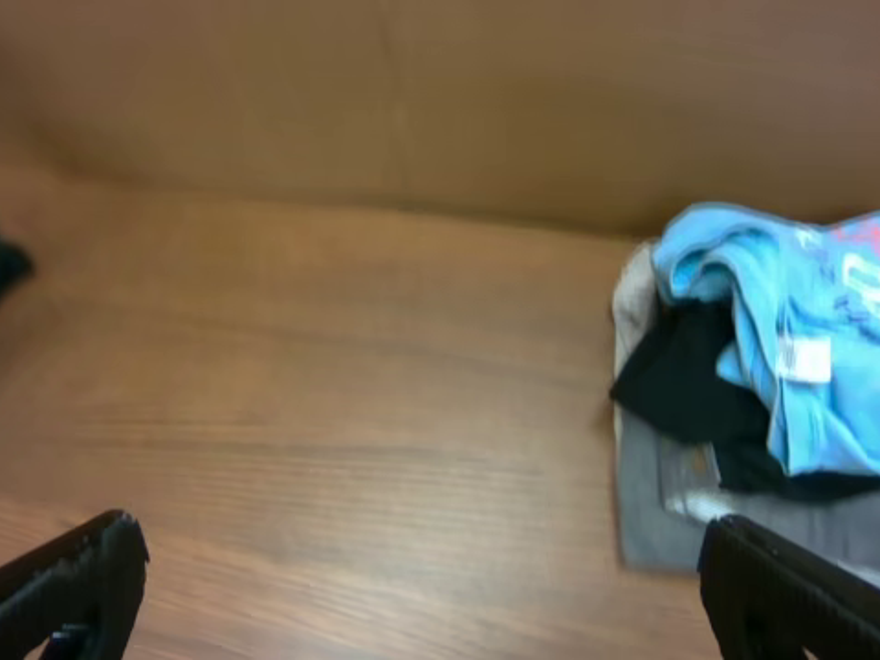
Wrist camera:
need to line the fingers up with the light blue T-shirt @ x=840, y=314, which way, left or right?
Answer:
Right, that's it.
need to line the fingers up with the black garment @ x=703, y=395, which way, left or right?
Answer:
Right, that's it.
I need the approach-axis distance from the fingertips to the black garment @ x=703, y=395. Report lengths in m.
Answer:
0.30 m along the approach axis.
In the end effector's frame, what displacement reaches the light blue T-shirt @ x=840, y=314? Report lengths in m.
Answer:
It's 0.27 m right, 0.08 m down and 0.29 m forward.
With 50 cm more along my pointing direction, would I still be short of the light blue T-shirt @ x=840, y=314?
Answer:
no
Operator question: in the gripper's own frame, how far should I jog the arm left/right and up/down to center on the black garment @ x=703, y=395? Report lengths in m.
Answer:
The sideways and vertical offset from the gripper's axis to the black garment @ x=703, y=395 is 0.20 m right and 0.15 m down.
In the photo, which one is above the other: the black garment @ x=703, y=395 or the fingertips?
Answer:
The black garment @ x=703, y=395 appears above the fingertips in the photo.
